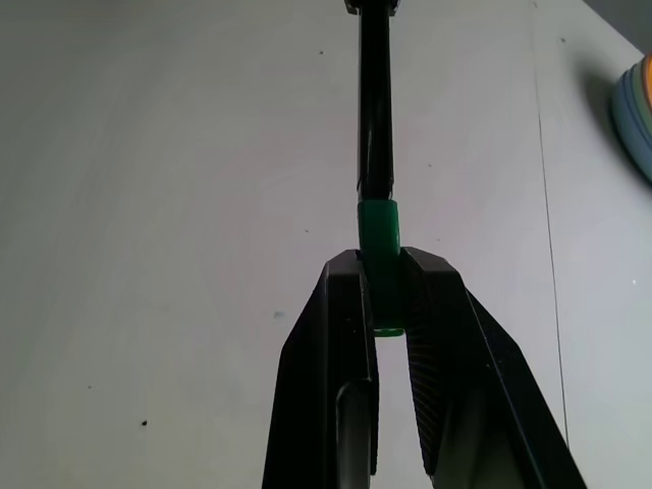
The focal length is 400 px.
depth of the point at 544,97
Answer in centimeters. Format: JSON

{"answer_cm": 38.4}

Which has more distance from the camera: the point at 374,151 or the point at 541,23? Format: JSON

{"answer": "point at 541,23"}

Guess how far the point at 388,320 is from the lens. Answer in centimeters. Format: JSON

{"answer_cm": 8.9}

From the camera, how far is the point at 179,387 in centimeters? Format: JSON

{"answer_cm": 15.9}

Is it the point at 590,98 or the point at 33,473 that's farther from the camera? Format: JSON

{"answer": "point at 590,98"}

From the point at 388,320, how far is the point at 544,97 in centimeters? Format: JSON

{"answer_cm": 39.0}

